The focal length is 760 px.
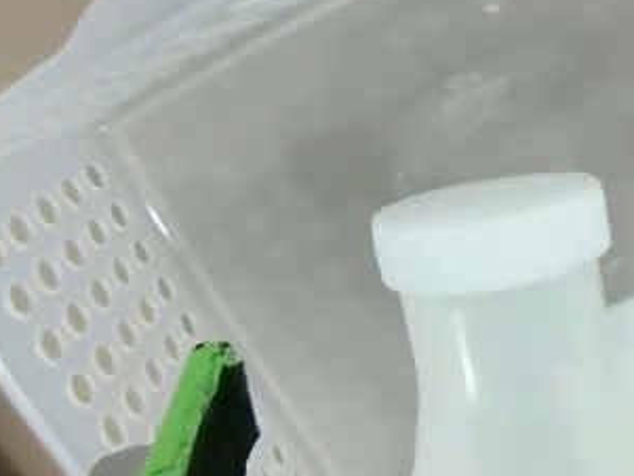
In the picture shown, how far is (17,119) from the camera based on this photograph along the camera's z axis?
13.5 cm

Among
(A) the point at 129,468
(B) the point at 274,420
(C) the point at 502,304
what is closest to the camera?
(A) the point at 129,468

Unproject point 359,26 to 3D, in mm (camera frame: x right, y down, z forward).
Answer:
(10, -53, 188)

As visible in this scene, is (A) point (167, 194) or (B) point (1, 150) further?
(A) point (167, 194)

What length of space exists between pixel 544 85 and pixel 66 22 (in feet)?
0.43

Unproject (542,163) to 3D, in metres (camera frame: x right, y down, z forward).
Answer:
(0.059, -0.019, 0.193)

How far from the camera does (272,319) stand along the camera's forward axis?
0.732 ft

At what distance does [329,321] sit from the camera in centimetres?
22.0

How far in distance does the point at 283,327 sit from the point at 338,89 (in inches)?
2.84

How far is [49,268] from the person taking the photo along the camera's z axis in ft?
0.57

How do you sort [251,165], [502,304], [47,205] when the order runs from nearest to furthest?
[502,304]
[47,205]
[251,165]

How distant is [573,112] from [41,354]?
14.2 centimetres

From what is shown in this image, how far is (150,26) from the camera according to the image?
0.12m

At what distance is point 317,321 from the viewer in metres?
0.22

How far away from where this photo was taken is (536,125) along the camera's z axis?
18.9 cm

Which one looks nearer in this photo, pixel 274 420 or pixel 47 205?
pixel 47 205

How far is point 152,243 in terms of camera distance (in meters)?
0.21

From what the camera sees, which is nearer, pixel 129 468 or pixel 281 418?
pixel 129 468

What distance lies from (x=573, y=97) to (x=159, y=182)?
0.12 metres

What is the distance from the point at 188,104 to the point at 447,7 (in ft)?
0.24

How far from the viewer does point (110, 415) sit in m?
0.17

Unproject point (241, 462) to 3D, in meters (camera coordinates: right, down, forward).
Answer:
(-0.014, 0.040, 0.134)
